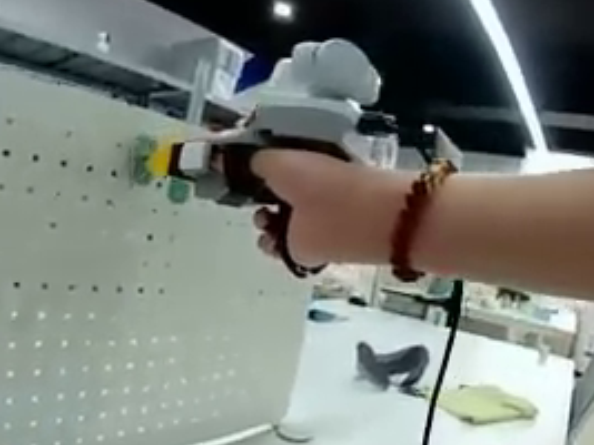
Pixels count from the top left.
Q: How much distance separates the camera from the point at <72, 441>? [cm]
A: 38 centimetres
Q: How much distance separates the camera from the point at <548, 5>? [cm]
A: 280 centimetres
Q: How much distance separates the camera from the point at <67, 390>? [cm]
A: 37 centimetres
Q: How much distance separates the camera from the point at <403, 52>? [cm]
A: 419 centimetres
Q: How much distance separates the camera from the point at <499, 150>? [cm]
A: 567 centimetres
